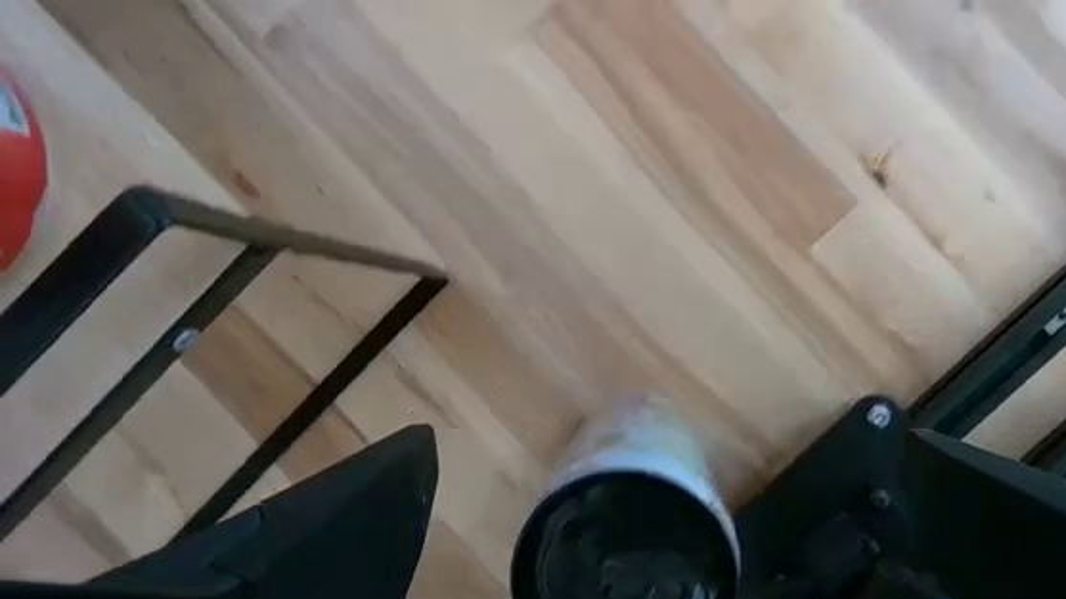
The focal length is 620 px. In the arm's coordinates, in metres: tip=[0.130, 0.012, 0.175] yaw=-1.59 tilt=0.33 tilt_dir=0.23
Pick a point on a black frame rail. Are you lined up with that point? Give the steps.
Black frame rail: at (146, 211)
Spot straight below the gripper: (679, 368)
Error right in the picture ≈ -0.107 m
Error up in the picture ≈ 0.044 m
Picture right, in the arm's axes = (cos(yaw), sin(yaw)) = (cos(-1.59), sin(-1.59)) = (-0.019, -1.000)
Picture up, in the arm's axes = (-sin(yaw), cos(yaw)) = (1.000, -0.019)
Move = error right × picture right + error up × picture up = -0.107 × (-0.019, -1.000) + 0.044 × (1.000, -0.019) = (0.046, 0.106) m
Goal = tip + move = (0.130, 0.012) + (0.046, 0.106) = (0.176, 0.118) m
Length of the move = √(0.046² + 0.106²) = 0.116 m
Lined up (within 0.02 m)? 0.116 ≥ 0.02, so no
